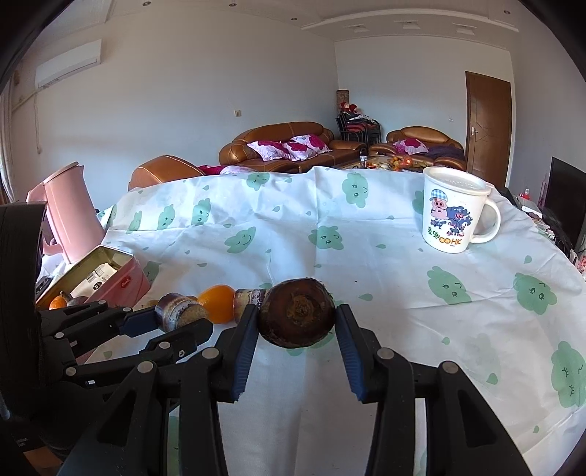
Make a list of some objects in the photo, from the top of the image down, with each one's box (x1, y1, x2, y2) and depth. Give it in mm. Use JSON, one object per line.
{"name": "brown cylindrical object", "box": [336, 89, 349, 113], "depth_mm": 3710}
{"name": "black chair", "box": [336, 115, 368, 144], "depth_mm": 3651}
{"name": "brown leather sofa", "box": [219, 122, 367, 173], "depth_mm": 2375}
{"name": "brown leather sofa", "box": [369, 126, 467, 171], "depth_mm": 2820}
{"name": "pink floral pillow", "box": [291, 134, 331, 154], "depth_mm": 2875}
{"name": "pink floral pillow", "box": [394, 138, 429, 155], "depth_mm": 2781}
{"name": "pink floral pillow", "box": [283, 140, 318, 161], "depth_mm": 2581}
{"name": "pink floral pillow", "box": [247, 141, 292, 161], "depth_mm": 2306}
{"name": "brown leather sofa", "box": [128, 155, 205, 190], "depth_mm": 1187}
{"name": "white cartoon mug", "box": [422, 167, 501, 253], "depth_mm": 210}
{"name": "orange fruit", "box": [197, 285, 235, 324], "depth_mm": 183}
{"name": "brown cylindrical object", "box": [233, 289, 267, 324], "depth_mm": 180}

